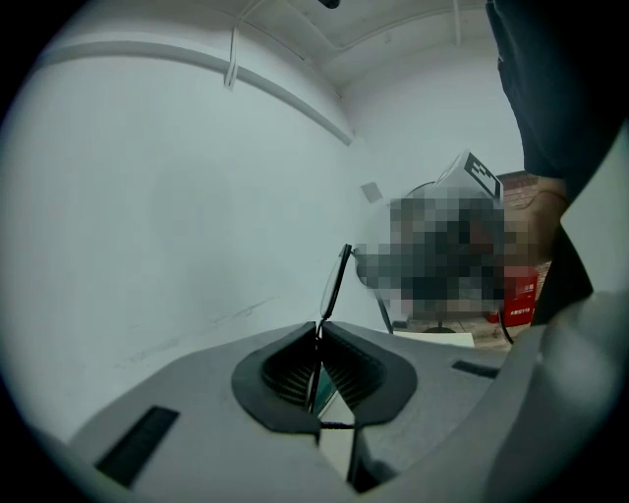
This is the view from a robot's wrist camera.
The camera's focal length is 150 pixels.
Tell me the distance from the viewpoint to point (x=178, y=253). I need it in cm.
Answer:
29.6 cm
closest to cam between point (x=261, y=298) and point (x=204, y=249)?
Answer:
point (x=204, y=249)
Pick the nearer of point (x=222, y=259) and point (x=360, y=191).
Answer:
point (x=222, y=259)
Any idea how far point (x=204, y=249) is from point (x=360, y=191), in cm?
Answer:
133.8 cm
Point (x=349, y=161) — depth, in cm?
Answer:
129.2 cm
I want to know how far point (x=380, y=195) is from the camera. I need it in cm.
Answer:
136.8 cm
